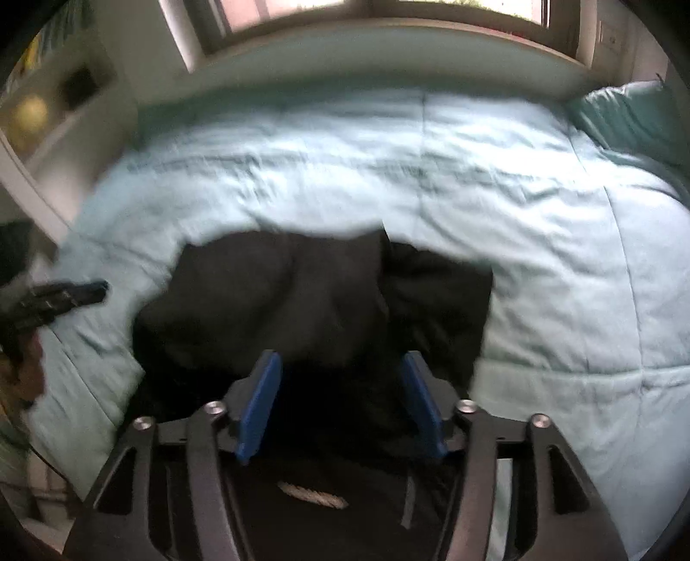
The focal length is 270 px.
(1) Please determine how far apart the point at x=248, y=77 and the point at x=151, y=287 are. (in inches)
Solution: ~27.9 inches
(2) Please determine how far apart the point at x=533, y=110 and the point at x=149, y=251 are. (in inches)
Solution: ~37.6 inches
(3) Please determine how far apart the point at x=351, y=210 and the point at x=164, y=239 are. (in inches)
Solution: ~16.0 inches
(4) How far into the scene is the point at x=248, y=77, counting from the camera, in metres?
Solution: ~0.619 metres
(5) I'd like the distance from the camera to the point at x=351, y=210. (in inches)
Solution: ~17.0 inches
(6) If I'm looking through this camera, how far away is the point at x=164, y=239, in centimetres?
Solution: ~47.7 centimetres
